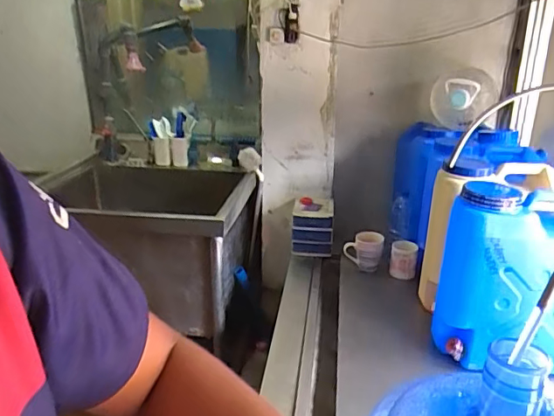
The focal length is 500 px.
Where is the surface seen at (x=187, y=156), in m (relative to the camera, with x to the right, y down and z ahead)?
(-0.323, -0.188, 1.816)

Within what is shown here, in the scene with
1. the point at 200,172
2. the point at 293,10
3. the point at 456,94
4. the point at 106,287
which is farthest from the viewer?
the point at 200,172

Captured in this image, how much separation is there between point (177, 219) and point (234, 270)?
0.371 metres

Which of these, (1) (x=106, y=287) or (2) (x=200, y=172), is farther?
(2) (x=200, y=172)

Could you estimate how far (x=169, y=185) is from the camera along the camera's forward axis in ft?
6.142

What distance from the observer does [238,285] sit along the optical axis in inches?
66.63

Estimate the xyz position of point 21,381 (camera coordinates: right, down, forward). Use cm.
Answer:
(-12.0, 8.1, 23.6)

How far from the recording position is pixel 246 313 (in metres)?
1.736

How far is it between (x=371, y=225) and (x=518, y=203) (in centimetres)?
66.4

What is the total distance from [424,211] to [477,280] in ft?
1.424

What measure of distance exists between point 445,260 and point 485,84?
633 mm

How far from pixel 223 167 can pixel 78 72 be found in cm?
65.3

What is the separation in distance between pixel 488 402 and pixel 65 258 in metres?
0.400

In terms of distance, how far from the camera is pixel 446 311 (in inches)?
44.96

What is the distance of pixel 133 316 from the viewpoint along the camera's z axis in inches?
12.99

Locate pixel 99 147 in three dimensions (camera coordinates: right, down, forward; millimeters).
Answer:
(-675, -231, 1911)

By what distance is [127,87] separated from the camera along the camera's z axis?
202.2 centimetres

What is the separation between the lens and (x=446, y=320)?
1140mm

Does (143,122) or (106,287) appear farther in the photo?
(143,122)

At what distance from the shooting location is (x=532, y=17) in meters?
1.476

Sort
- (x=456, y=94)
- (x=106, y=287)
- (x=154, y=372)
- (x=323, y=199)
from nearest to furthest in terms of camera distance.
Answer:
(x=106, y=287) < (x=154, y=372) < (x=456, y=94) < (x=323, y=199)

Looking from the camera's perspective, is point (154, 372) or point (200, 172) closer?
point (154, 372)

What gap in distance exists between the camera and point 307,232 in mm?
1631
